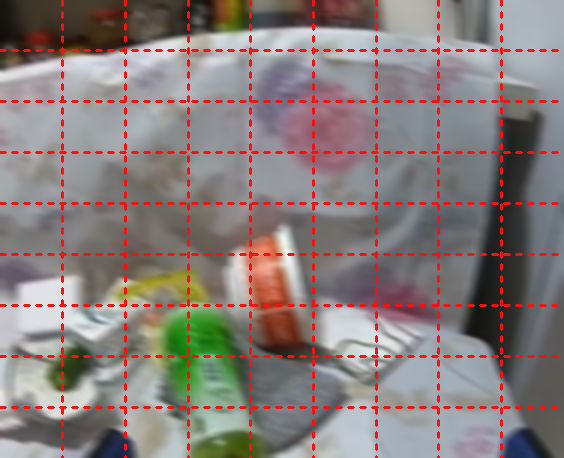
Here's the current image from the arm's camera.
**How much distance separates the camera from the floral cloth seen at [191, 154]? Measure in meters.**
0.554 m

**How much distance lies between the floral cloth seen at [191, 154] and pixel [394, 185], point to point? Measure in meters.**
0.245 m

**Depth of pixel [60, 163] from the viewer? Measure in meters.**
0.567 m

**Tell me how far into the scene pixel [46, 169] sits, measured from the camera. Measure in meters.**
0.571 m

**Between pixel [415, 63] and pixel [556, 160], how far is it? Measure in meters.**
0.208 m

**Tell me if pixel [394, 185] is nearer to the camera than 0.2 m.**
no

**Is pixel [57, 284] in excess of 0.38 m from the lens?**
yes

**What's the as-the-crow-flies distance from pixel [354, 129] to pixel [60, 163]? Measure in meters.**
0.375 m

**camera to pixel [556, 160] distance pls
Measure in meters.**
0.504 m

